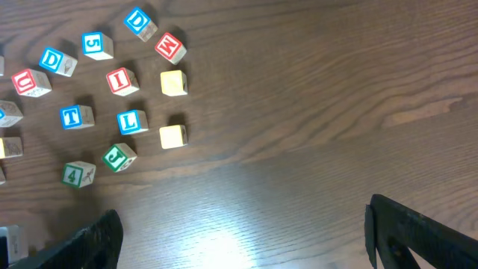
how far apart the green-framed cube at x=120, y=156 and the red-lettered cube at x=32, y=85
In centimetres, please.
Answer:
16.9
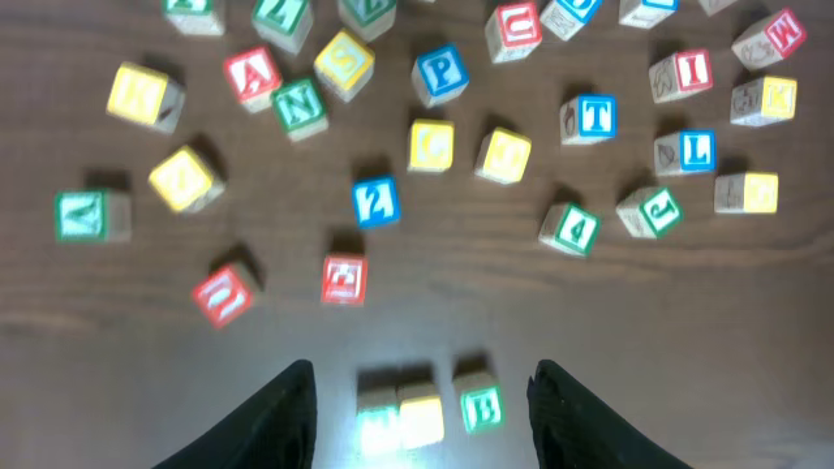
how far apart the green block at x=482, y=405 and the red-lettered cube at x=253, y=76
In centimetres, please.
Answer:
28.1
